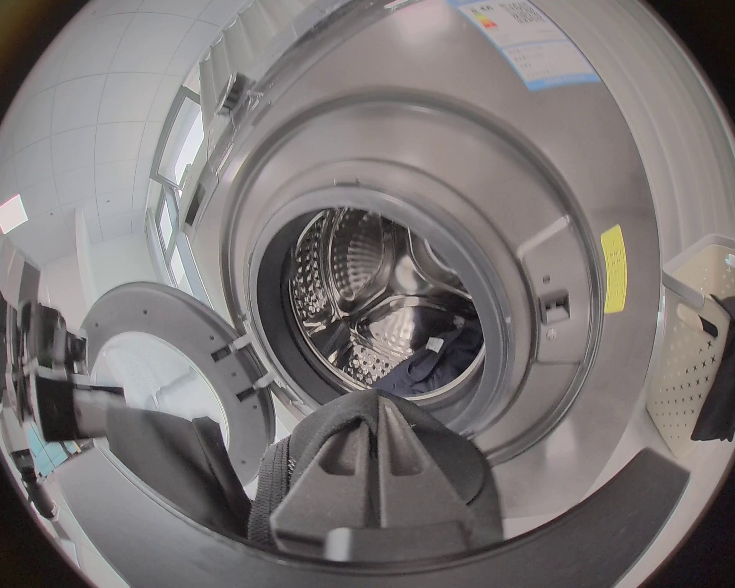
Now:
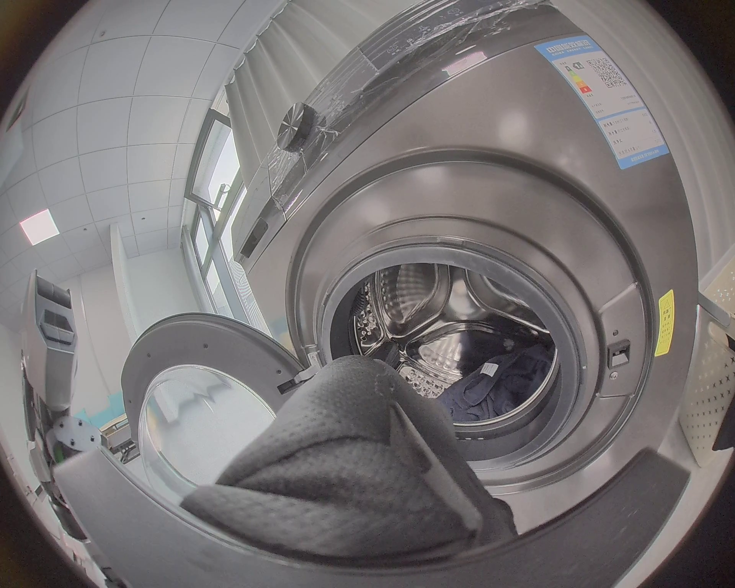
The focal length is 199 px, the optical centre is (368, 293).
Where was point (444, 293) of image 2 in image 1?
[389, 264]
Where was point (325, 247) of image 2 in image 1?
[252, 204]
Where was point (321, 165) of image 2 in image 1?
[245, 123]
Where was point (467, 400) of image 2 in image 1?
[412, 376]
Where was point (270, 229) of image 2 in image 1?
[206, 194]
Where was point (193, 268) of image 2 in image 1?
[156, 253]
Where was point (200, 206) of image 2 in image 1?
[165, 188]
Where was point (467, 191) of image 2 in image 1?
[371, 132]
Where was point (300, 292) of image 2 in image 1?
[233, 255]
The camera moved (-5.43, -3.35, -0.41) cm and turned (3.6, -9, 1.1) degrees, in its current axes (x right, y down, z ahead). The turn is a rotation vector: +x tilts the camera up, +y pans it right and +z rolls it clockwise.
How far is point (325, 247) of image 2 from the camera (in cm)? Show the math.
In image 1: (252, 204)
Lens distortion: too large to triangulate
Depth ≈ 23.2 cm
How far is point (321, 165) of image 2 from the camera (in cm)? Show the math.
In image 1: (245, 123)
Lens distortion: too large to triangulate
Depth ≈ 18.2 cm
